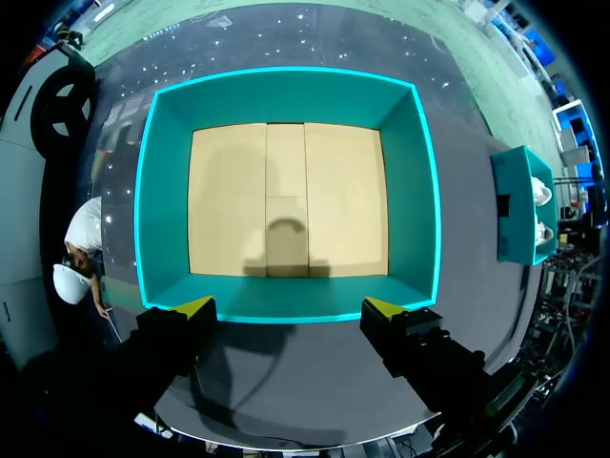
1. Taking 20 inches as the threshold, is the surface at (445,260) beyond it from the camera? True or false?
false
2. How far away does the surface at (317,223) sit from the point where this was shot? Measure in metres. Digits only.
0.327
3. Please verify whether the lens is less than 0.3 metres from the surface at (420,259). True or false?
true
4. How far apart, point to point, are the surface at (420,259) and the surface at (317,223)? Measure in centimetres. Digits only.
17.0
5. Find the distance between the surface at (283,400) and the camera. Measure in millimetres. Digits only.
335
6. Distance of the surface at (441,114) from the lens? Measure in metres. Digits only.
0.334
